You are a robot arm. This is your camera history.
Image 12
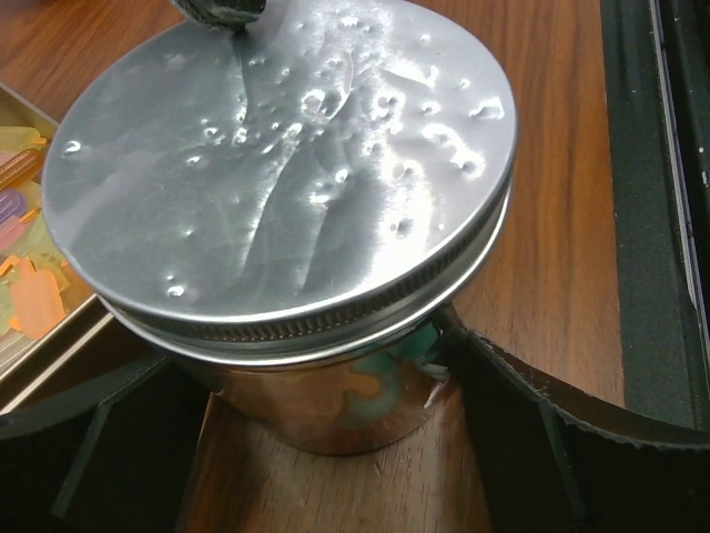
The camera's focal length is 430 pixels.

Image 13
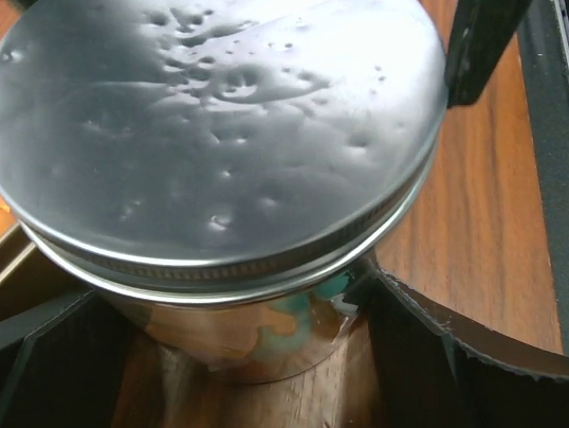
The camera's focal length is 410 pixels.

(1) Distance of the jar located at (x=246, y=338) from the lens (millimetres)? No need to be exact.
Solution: 83 mm.
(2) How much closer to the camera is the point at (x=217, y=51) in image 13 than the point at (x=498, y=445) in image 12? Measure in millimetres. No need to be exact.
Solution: 35 mm.
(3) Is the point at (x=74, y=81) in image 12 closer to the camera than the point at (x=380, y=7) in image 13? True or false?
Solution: False.
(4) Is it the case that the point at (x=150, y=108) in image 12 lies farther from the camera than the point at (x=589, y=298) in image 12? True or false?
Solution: False.
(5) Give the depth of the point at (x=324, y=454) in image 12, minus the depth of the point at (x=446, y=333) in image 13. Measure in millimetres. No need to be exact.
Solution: 48 mm.
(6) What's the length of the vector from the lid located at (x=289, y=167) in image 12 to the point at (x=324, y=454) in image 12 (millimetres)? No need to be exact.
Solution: 101 mm.
